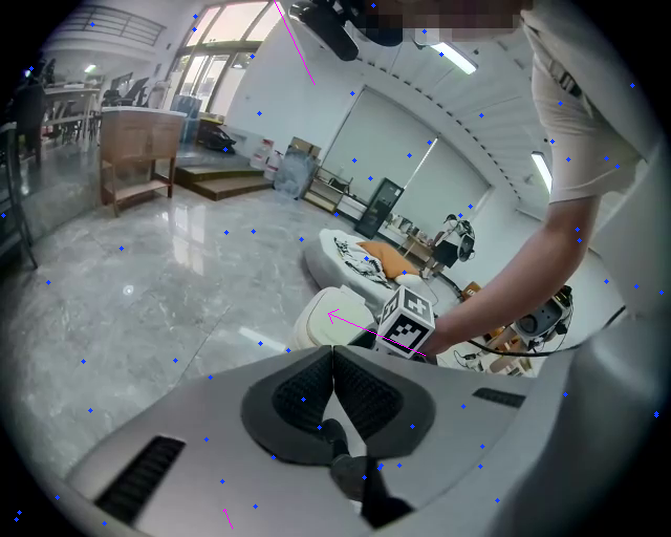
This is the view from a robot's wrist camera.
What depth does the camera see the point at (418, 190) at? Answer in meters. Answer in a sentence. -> The point at (418, 190) lies at roughly 2.93 m from the camera.
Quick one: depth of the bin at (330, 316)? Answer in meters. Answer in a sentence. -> The distance between the lens and the bin at (330, 316) is 0.42 m.
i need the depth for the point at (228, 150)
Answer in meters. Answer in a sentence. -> The camera depth at the point at (228, 150) is 2.22 m.
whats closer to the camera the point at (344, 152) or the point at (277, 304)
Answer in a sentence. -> Of the point at (344, 152) and the point at (277, 304), nearest the camera position is the point at (277, 304).
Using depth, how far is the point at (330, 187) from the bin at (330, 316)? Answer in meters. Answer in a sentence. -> The direct distance between the point at (330, 187) and the bin at (330, 316) works out to 3.00 m.
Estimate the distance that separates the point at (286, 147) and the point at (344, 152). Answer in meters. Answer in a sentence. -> Going straight from the point at (286, 147) to the point at (344, 152) covers 1.13 m.
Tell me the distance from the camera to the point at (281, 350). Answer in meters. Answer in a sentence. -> From the look of it, the point at (281, 350) is 0.67 m from the camera.
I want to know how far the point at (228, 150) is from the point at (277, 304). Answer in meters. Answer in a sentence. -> The estimated distance from the point at (277, 304) to the point at (228, 150) is 3.26 m.
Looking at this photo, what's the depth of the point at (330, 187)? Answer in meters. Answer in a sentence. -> From the lens, the point at (330, 187) is about 2.86 m away.
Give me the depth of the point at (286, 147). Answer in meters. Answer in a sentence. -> From the look of it, the point at (286, 147) is 2.54 m from the camera.
